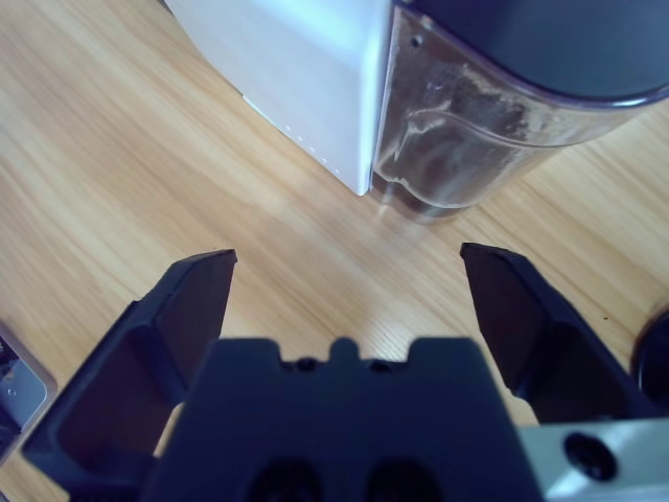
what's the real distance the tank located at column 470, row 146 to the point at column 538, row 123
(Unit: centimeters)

2.8

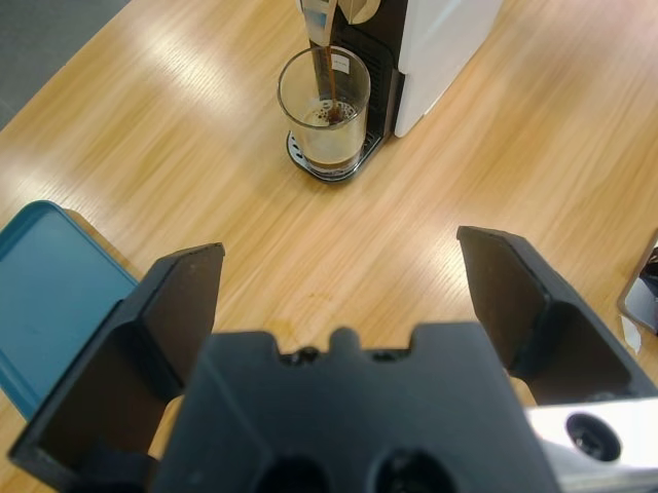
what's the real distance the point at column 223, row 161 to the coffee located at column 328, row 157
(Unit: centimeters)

14.3

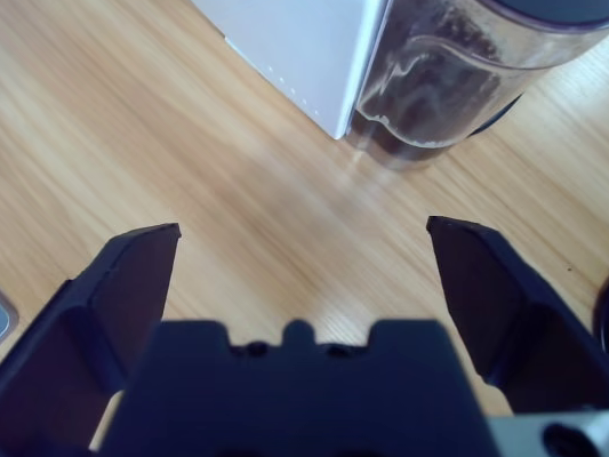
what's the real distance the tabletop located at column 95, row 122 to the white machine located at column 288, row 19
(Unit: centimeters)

18.5

